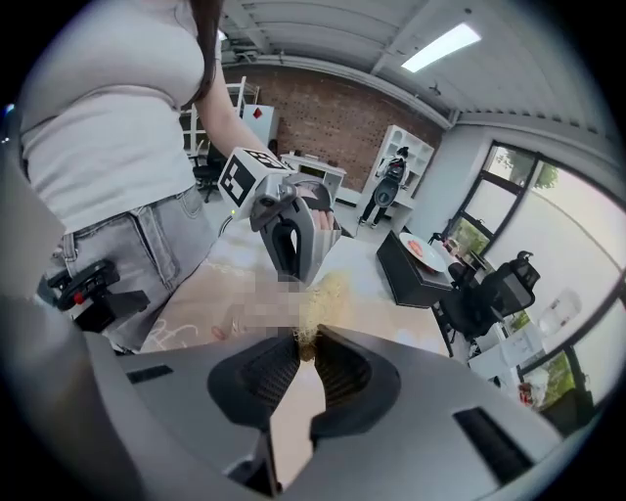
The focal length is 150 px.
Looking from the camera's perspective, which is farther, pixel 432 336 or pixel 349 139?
pixel 349 139

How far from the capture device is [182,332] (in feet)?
0.558

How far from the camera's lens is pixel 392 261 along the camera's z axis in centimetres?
37.5

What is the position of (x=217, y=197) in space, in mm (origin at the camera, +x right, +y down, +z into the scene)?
(-1534, -944, 2167)

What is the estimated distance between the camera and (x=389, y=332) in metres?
0.262

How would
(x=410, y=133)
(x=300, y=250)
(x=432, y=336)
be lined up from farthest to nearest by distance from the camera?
(x=410, y=133)
(x=432, y=336)
(x=300, y=250)

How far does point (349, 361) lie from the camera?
67 millimetres

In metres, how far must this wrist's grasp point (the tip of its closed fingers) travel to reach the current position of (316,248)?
0.081

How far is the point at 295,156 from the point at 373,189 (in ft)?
5.407

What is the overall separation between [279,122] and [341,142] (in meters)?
1.259

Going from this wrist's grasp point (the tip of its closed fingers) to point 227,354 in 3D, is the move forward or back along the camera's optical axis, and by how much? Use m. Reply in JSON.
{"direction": "back", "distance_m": 0.050}

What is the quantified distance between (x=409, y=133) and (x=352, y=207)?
1.909 metres

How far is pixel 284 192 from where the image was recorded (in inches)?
5.71

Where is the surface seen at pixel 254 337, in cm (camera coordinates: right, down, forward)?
(-3.5, 5.4, 8.5)

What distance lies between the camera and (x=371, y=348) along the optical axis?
0.066m

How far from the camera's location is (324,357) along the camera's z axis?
90 millimetres

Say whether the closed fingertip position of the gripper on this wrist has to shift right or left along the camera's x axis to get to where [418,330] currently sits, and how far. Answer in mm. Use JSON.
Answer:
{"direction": "right", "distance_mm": 262}

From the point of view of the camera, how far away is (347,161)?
2.633 meters

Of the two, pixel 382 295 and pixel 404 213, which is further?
pixel 404 213

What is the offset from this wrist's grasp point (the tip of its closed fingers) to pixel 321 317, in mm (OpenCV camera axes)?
(17, -2, 4)

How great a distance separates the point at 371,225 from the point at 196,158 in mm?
3371

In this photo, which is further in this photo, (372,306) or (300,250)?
(372,306)

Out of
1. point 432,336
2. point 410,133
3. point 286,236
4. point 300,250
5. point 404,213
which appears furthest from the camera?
point 404,213

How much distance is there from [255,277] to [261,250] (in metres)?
0.080

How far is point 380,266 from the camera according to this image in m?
0.421

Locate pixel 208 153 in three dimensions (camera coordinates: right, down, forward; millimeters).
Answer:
(-1543, -1546, 1759)

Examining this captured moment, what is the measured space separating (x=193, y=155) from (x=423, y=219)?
15.690 feet
